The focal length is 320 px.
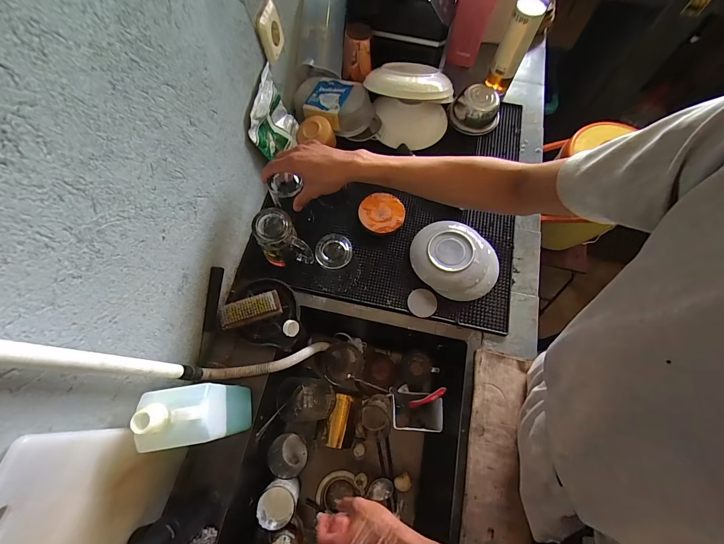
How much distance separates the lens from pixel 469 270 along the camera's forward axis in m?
0.626

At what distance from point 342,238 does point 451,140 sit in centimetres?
43.9

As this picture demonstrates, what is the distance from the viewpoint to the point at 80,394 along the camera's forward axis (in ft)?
1.156

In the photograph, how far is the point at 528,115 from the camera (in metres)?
0.854

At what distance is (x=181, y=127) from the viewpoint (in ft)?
1.382

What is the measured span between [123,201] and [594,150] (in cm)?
52.8

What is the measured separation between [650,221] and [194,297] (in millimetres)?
606

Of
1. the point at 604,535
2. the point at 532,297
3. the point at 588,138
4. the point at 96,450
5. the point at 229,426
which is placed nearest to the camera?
the point at 604,535

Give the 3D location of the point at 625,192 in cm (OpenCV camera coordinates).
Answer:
(26.1, -7.9, 31.6)

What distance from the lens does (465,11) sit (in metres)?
0.763

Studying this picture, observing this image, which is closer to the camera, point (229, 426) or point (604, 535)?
point (604, 535)

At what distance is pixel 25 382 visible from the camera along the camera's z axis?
29.0cm

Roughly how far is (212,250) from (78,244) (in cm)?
24.6

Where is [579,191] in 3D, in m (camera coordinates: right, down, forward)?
(0.247, -0.091, 0.363)

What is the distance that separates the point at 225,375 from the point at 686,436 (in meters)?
0.575

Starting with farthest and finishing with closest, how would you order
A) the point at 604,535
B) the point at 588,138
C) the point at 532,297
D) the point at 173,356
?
1. the point at 588,138
2. the point at 532,297
3. the point at 173,356
4. the point at 604,535

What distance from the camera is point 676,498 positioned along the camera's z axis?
0.781 feet

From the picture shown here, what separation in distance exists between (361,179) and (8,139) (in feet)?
1.245

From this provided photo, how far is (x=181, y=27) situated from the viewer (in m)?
0.385

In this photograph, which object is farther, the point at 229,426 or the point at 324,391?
the point at 324,391

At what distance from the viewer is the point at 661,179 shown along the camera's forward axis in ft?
0.925

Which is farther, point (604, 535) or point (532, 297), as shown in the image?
point (532, 297)

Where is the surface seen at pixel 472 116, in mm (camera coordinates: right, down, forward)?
(271, -383, 788)
